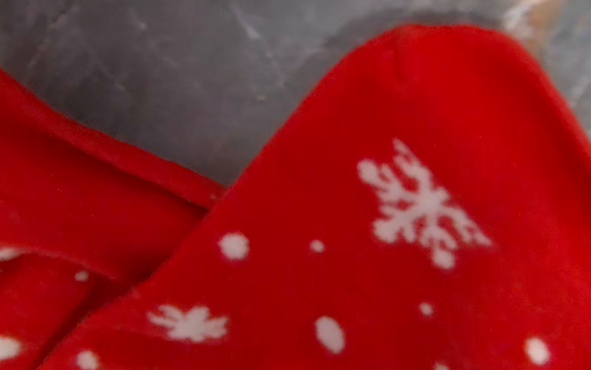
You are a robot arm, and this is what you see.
Operator: distance from the point at (191,48) to the point at (456,353) in millimeters?
Robot: 73
Operator: What distance is the point at (483,304) from the camera at in millimeters?
Robot: 75
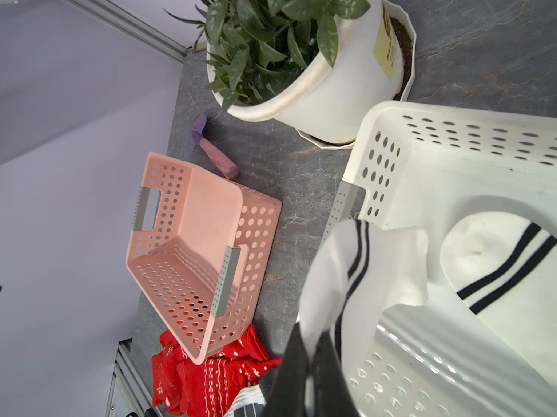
Operator: distance from the point at (57,157) to the point at (60,13) in millimeters?
Robot: 251
Operator: What distance is the point at (57,157) from the camera at in millimeters?
Robot: 543
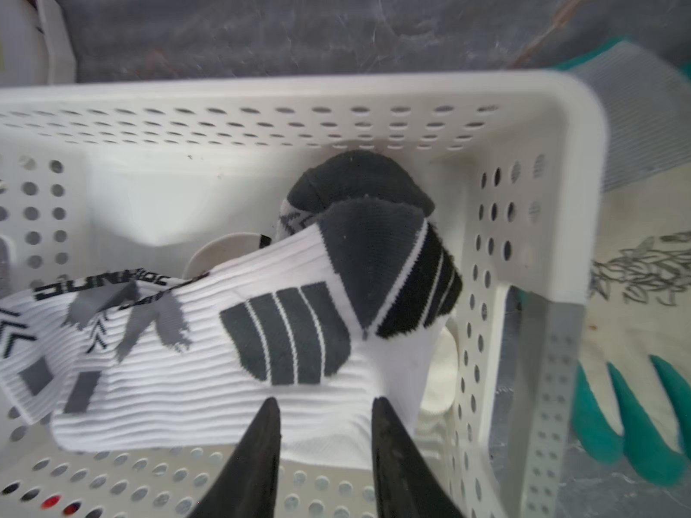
Operator: distance from the point at (226,132) to the point at (473,261) in millimeters?
Robot: 143
Operator: What distance is the point at (226,132) from the camera at in millimeters?
Robot: 142
